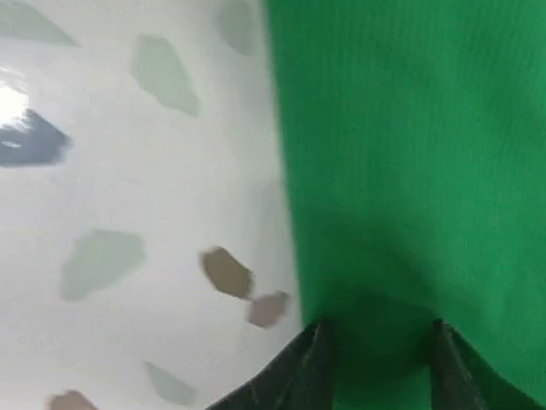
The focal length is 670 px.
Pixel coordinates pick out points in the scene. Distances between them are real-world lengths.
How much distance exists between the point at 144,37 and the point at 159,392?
7.8 cm

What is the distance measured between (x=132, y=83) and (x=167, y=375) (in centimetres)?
6.5

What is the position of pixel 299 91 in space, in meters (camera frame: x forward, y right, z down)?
(0.113, 0.005, -0.019)

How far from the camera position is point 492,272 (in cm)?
13.4

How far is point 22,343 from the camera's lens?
0.483ft

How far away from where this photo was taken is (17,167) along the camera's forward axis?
0.134 m

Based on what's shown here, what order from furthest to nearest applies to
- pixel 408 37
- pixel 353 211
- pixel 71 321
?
pixel 71 321 → pixel 353 211 → pixel 408 37

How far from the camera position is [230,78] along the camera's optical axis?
0.130 m

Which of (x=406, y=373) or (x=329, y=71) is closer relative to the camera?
(x=329, y=71)

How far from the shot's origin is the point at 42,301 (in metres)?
0.144

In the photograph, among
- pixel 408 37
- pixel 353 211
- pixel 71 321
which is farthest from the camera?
pixel 71 321

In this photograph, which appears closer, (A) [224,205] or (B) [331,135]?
(B) [331,135]

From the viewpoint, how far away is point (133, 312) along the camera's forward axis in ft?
0.483

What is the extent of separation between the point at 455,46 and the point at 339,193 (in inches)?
1.34

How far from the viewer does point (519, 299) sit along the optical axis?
0.451 feet

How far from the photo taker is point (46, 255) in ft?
0.461

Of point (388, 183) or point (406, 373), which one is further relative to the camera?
point (406, 373)

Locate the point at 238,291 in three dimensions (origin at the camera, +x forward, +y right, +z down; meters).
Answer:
(0.147, -0.007, 0.019)

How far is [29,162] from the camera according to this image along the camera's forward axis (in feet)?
0.438

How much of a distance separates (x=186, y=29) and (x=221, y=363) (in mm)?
73

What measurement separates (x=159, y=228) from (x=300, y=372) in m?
0.047

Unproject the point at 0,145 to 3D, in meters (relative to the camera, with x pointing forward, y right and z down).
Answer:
(0.132, -0.049, -0.010)

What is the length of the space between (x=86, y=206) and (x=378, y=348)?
6.7 centimetres
